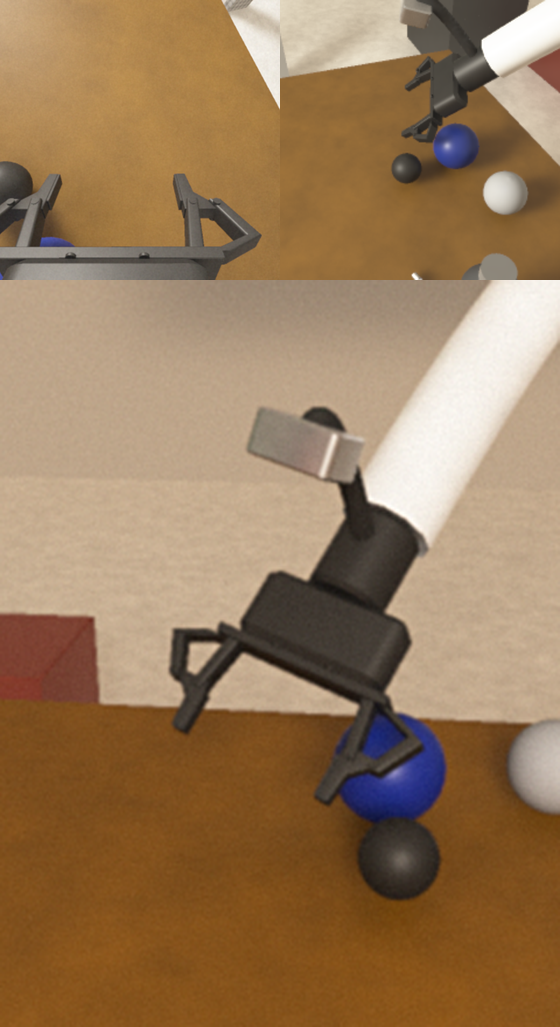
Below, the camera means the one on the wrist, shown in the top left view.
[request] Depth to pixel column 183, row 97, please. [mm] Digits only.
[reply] 255
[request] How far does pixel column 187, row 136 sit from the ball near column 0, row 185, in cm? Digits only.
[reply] 18.5
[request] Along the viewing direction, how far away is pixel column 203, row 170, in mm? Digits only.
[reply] 240
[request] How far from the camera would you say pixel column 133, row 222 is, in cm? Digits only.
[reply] 20.8
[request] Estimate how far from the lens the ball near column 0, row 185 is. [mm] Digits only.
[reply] 149
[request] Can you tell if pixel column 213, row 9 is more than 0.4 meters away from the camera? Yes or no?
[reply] No.
